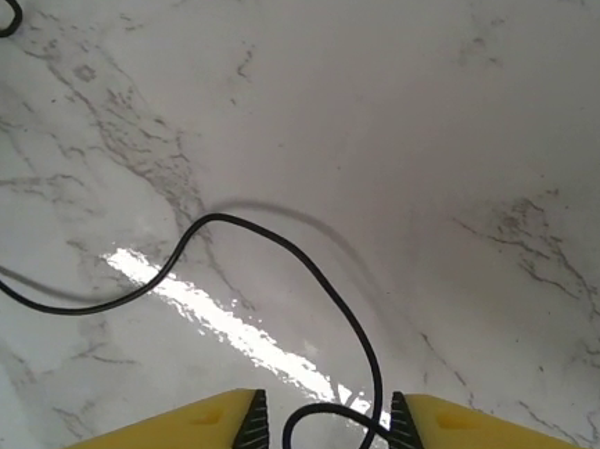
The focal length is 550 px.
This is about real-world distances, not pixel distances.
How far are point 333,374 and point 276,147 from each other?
0.188ft

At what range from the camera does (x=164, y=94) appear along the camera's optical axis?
134 millimetres

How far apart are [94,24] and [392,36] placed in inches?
2.87

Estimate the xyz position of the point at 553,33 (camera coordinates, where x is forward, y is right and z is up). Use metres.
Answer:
(0.112, 0.054, 0.040)

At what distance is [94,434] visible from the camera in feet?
0.507

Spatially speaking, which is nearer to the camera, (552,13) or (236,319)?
(552,13)

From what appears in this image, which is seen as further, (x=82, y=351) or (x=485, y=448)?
(x=82, y=351)

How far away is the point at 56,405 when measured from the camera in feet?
0.511

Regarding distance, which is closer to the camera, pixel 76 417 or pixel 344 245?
pixel 344 245

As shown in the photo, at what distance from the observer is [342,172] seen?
12.7 centimetres

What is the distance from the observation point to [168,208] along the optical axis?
5.44 inches

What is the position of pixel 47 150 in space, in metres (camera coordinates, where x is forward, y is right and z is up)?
(0.143, -0.065, 0.019)

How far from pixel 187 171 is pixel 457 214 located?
0.215 ft

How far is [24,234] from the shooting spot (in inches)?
5.86

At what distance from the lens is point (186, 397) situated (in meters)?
0.146

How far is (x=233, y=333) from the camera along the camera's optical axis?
14.0cm

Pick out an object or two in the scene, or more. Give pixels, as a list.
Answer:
- slack black cable (223,218)

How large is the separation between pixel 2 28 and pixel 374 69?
0.096m
